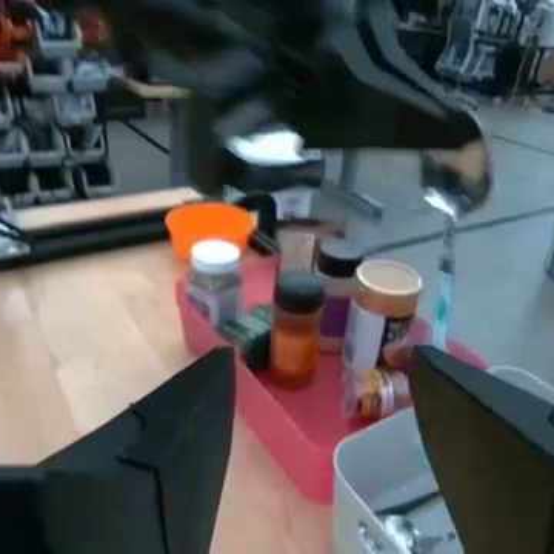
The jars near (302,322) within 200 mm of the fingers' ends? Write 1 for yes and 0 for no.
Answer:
0
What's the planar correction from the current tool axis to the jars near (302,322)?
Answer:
right: 14 mm, down: 132 mm
